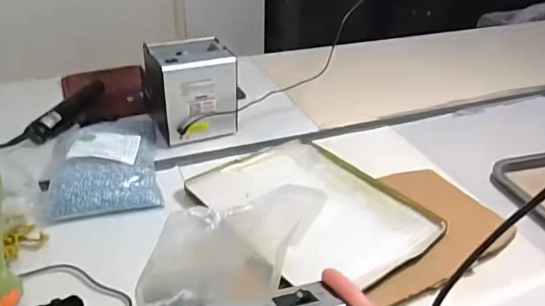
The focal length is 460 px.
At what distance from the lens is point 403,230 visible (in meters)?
0.60

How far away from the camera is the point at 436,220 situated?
0.61 meters

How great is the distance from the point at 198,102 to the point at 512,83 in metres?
1.07

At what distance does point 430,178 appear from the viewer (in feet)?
2.42

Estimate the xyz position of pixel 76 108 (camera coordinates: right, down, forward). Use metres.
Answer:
(-0.351, -0.080, 0.833)

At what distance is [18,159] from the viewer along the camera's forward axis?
2.264 ft

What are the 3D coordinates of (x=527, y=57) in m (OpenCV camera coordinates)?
(0.754, -0.283, 1.374)

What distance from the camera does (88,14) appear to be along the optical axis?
83.0 cm

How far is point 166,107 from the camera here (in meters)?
0.73

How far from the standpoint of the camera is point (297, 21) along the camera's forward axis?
6.920 feet

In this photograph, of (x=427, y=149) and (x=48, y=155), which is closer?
(x=48, y=155)

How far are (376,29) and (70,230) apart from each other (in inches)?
70.83

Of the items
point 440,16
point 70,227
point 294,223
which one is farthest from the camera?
point 440,16

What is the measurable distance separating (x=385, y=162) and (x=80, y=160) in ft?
1.63

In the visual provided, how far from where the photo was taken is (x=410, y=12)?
224.5 centimetres

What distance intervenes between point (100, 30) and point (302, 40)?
1375 millimetres

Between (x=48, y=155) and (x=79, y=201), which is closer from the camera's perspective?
(x=79, y=201)

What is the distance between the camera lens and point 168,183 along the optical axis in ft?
2.27

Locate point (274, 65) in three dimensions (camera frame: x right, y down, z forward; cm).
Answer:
(0.4, -20.6, 109.1)

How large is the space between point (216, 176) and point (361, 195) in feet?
0.70

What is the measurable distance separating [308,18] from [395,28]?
1.464 ft

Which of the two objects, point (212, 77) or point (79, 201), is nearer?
point (79, 201)

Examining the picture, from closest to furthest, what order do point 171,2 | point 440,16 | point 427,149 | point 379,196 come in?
point 379,196 → point 427,149 → point 171,2 → point 440,16
